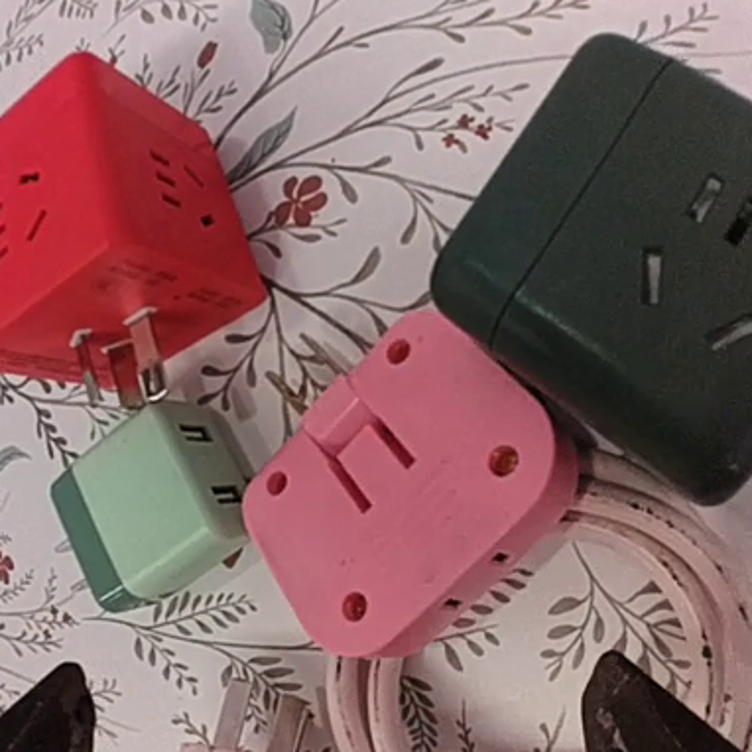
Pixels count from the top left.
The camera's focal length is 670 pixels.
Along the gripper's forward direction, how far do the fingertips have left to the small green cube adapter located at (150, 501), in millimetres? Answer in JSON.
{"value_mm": 62}
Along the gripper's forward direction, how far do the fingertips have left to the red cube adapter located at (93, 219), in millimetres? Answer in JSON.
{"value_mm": 66}
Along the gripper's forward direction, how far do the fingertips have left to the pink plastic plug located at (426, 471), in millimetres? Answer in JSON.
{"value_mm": 40}
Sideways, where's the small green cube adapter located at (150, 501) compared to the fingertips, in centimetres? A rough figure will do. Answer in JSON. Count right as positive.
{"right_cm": -4}
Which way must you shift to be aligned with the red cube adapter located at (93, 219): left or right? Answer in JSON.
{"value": "left"}
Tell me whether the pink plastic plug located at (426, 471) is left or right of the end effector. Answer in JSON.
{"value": "right"}
